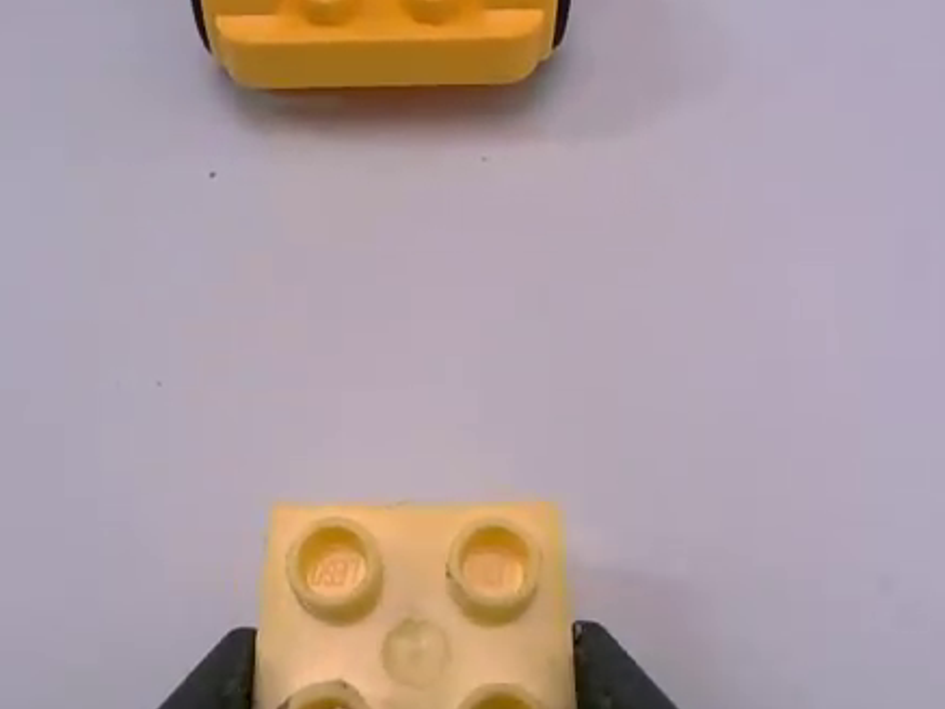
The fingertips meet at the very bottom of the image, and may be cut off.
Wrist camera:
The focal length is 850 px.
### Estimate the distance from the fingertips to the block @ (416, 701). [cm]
It's 1.3 centimetres.

